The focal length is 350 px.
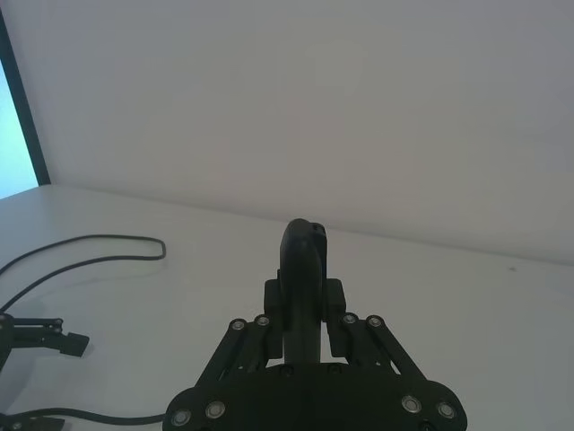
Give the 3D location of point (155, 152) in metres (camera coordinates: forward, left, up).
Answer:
(0.622, 0.236, 0.112)

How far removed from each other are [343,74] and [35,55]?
1.732 ft

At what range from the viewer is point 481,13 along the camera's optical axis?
410mm

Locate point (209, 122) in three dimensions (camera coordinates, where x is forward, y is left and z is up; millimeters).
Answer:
(568, 128, 150)

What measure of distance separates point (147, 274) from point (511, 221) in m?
0.51

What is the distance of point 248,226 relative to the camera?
0.56m

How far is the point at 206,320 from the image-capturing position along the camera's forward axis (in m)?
0.38

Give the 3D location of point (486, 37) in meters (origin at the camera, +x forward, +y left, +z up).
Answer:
(0.419, -0.238, 0.214)

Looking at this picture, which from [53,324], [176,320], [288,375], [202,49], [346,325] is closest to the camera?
[288,375]

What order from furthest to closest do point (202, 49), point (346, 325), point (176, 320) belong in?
point (202, 49) > point (176, 320) > point (346, 325)

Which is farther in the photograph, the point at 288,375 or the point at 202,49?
the point at 202,49

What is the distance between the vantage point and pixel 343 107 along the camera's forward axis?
50.0 cm

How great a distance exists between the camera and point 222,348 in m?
0.13

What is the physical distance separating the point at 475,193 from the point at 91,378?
0.52 metres

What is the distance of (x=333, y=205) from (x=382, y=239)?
9.6 cm

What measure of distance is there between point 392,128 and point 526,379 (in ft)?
1.09

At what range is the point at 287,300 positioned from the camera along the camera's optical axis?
0.505ft

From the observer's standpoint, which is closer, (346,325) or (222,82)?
(346,325)

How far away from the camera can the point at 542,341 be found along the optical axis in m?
0.37

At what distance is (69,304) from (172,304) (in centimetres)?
11.3

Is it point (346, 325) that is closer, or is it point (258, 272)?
point (346, 325)

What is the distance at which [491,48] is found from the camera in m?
0.42

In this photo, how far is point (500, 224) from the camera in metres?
0.52
